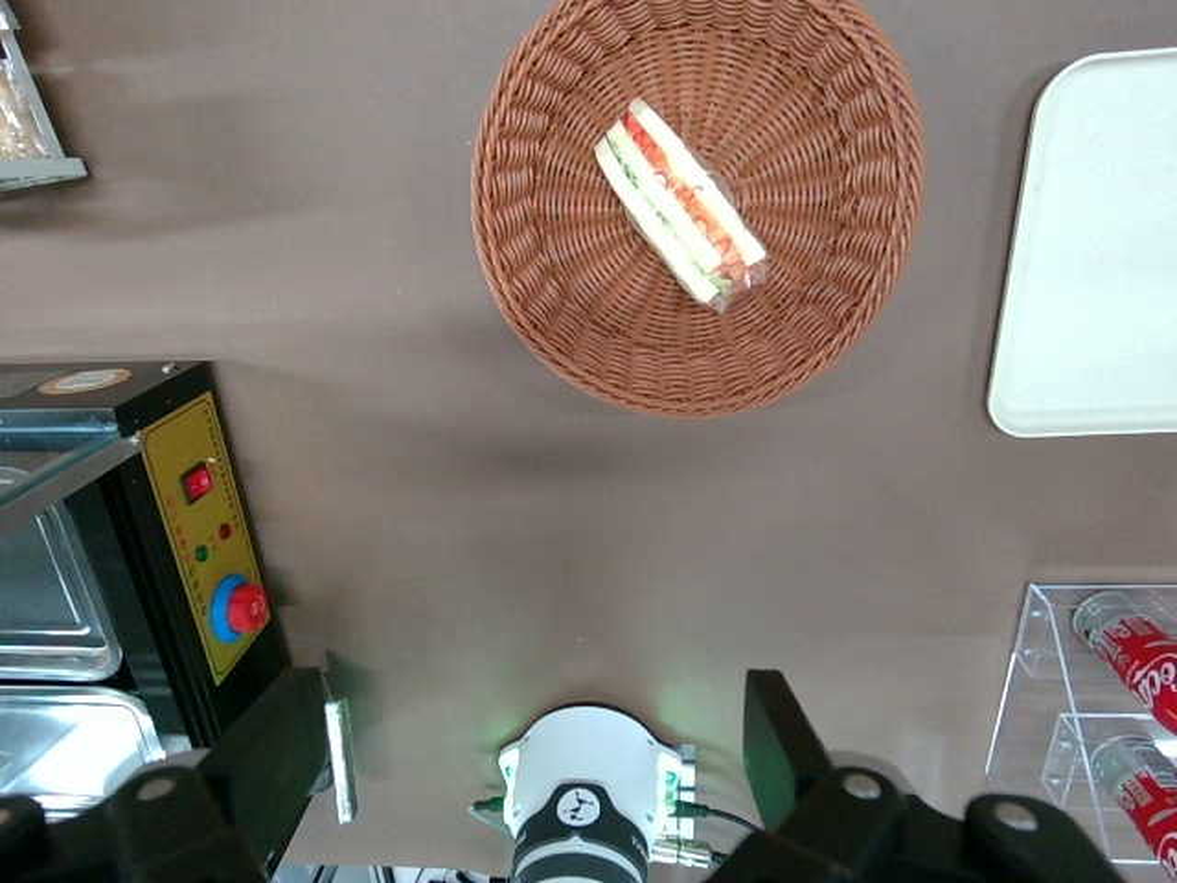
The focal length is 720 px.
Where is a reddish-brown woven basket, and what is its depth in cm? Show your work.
Pixel: (786, 92)
Endpoints: (473, 207), (918, 207)
Apparent span = 918 - 473 = 445 px
True span ≈ 28.9 cm
Depth = focal length · true span / apparent span = 720 · 28.9 / 445 = 46.8 cm
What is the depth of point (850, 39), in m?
0.424
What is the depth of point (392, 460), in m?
0.619
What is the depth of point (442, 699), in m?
0.727
